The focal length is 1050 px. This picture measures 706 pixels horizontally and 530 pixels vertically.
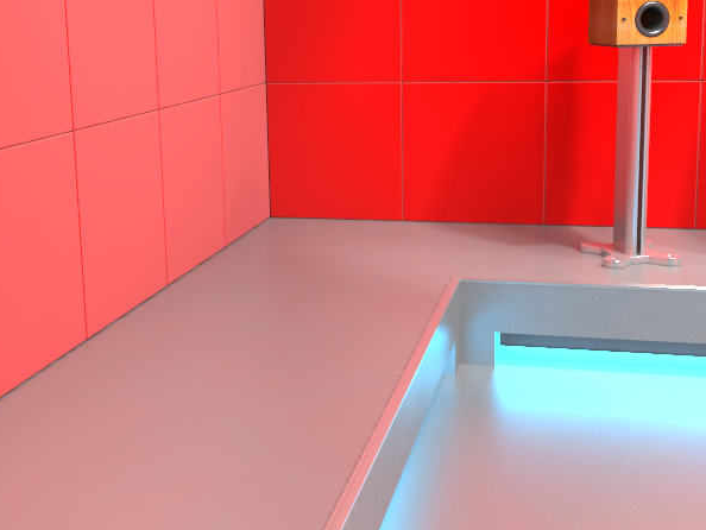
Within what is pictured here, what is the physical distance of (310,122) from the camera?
12.5 ft

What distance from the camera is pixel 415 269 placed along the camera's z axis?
3128mm

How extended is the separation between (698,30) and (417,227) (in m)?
1.13

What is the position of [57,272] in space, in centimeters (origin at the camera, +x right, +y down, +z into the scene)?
(-66, 2, 234)

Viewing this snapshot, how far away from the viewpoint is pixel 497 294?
2.99 m

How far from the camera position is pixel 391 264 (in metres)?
3.19

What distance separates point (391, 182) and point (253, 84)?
605 mm

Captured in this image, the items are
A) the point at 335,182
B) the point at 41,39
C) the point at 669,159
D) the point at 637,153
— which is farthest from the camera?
the point at 335,182

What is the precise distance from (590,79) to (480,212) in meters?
0.59

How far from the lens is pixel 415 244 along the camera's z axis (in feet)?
11.3

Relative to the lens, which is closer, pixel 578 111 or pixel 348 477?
pixel 348 477

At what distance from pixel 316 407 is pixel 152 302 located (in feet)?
2.93

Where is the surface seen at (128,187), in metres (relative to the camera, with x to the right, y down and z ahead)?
(-0.58, -0.20, 2.69)

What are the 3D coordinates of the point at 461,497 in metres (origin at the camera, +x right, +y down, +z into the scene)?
(0.23, 0.49, 2.25)

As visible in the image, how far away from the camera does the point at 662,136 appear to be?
3.55 meters

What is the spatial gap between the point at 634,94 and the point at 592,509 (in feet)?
4.41

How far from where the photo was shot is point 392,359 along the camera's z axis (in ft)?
7.69

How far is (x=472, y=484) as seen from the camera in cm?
231

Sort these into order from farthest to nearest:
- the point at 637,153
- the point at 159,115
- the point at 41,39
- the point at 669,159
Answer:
the point at 669,159 → the point at 637,153 → the point at 159,115 → the point at 41,39

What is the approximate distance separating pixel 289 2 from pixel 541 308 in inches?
58.8

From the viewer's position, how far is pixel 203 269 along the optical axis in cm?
317

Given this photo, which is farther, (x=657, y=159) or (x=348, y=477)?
(x=657, y=159)

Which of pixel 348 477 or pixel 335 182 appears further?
pixel 335 182
